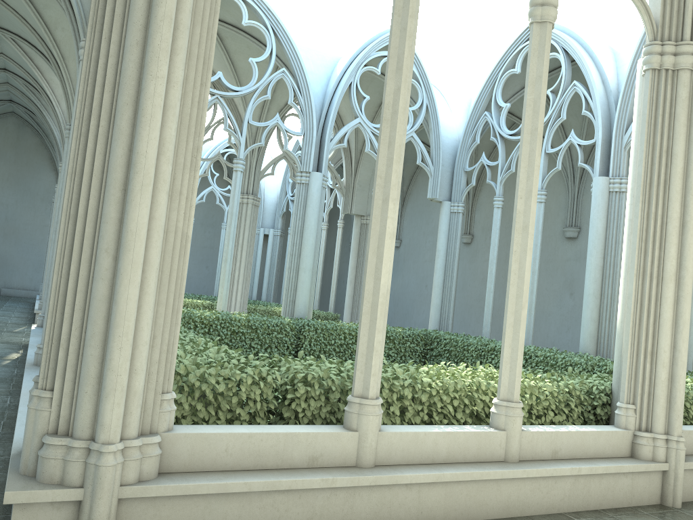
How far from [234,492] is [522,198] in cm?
302

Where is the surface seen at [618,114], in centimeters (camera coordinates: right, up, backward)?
(482, 258, -1065)

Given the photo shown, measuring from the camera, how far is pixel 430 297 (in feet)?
73.6

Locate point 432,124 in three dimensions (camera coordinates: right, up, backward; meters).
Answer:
(2.07, 3.26, -14.49)

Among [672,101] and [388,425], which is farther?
[672,101]

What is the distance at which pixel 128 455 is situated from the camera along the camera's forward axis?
10.4 ft

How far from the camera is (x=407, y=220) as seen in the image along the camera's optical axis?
24538 millimetres

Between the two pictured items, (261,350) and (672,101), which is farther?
(261,350)

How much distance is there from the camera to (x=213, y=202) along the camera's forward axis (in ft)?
97.0

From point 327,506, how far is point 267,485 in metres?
0.46

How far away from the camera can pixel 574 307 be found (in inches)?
645

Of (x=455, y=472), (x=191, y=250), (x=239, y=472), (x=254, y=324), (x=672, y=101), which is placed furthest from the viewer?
(x=191, y=250)

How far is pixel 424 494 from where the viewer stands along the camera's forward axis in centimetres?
404

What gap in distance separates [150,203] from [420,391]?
2602 millimetres

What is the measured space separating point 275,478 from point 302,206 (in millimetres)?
9730

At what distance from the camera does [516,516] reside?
173 inches

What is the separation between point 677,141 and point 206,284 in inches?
1026

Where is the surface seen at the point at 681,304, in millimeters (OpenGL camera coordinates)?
(2912, -386, -5223)

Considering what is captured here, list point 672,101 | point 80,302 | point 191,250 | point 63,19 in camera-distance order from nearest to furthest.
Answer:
point 80,302
point 672,101
point 63,19
point 191,250

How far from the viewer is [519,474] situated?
4359 mm

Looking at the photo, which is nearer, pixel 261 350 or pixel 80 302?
pixel 80 302

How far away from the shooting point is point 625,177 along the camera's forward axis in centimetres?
1059

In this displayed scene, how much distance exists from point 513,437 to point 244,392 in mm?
2072
